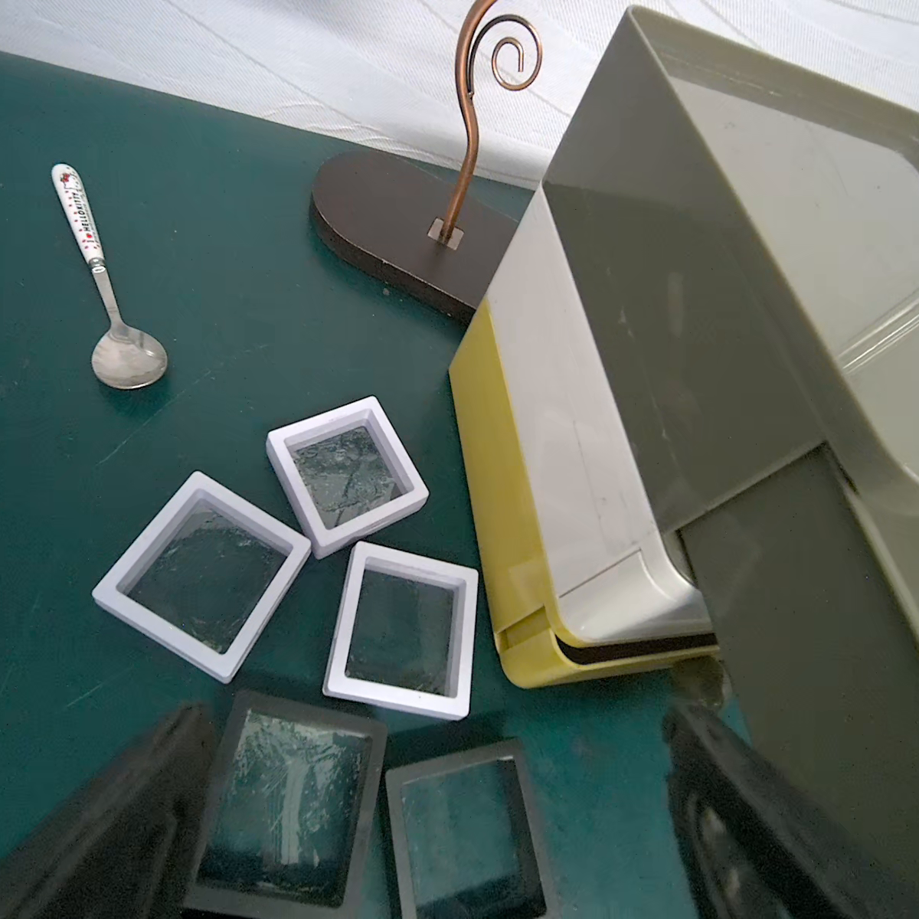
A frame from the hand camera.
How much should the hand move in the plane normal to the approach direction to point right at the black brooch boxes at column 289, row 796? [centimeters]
6.4 cm left, 13.5 cm down.

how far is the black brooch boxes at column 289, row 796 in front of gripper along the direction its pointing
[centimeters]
7.0 cm.

